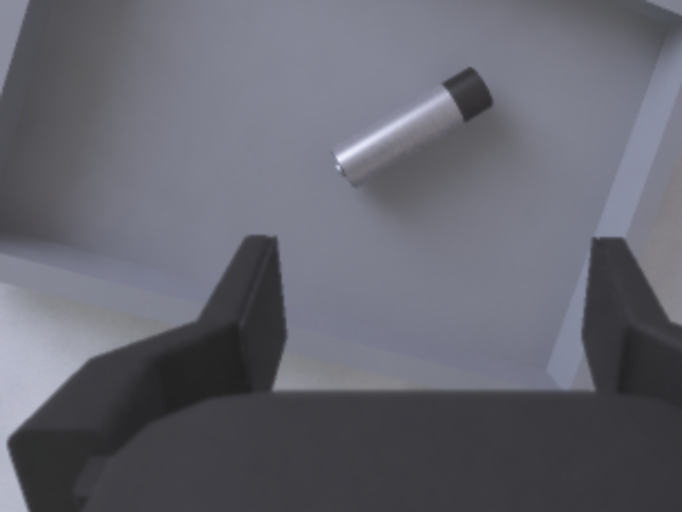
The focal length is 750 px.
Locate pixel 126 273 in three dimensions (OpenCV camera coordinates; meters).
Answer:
(-0.060, 0.004, 0.228)

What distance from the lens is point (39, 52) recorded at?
220 millimetres

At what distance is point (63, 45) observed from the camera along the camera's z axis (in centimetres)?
22.0

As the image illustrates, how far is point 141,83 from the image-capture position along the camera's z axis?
0.736ft

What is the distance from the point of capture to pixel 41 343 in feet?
0.808

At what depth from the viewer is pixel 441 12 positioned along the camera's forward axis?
224 millimetres

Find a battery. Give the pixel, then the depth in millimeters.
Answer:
(412, 128), 219 millimeters

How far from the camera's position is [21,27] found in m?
0.200

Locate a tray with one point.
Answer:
(278, 43)

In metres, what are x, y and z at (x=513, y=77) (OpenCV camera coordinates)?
(0.055, -0.058, 0.231)

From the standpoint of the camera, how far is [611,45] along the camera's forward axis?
0.230 metres

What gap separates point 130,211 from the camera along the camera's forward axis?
0.234 meters
